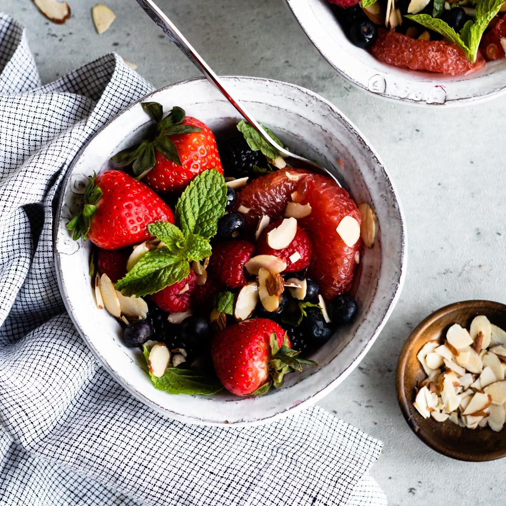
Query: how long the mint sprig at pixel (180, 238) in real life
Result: about 6.6 centimeters
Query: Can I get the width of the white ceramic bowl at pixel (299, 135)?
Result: about 15.9 centimeters
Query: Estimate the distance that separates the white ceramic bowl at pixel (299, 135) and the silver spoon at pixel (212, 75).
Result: about 5.6 centimeters
